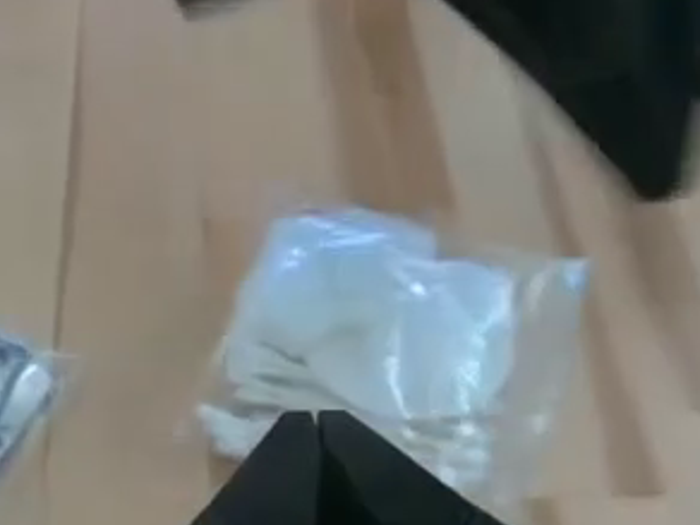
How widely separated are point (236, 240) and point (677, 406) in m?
0.15

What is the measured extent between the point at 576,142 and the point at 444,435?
0.14 meters

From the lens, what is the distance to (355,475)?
83mm

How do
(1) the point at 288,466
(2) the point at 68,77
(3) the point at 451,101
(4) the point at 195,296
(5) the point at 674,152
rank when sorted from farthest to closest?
(3) the point at 451,101 → (2) the point at 68,77 → (4) the point at 195,296 → (5) the point at 674,152 → (1) the point at 288,466

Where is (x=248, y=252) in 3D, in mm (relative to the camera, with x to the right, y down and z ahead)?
(-33, -3, 248)

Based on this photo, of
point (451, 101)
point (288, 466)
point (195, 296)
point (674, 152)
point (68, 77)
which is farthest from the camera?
point (451, 101)

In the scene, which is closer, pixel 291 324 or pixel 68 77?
pixel 291 324

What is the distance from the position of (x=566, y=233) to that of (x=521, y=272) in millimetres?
28

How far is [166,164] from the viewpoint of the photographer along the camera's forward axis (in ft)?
0.85

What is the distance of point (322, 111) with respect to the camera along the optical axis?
0.955ft

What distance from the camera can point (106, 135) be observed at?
26.0cm

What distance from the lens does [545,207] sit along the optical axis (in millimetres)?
292

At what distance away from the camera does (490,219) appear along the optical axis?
282 millimetres

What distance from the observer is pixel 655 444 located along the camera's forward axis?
0.25 m

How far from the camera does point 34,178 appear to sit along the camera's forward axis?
242 mm

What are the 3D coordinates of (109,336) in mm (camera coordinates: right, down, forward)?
(-70, 22, 219)

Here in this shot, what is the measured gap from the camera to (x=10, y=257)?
225 mm

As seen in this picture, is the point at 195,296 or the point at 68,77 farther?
the point at 68,77

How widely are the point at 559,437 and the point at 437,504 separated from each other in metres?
0.17

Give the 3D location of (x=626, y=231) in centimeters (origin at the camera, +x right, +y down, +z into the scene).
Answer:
(9.9, -1.1, 29.6)

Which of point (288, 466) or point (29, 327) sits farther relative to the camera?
point (29, 327)

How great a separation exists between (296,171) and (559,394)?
11.3 cm

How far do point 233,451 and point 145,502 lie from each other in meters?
0.03
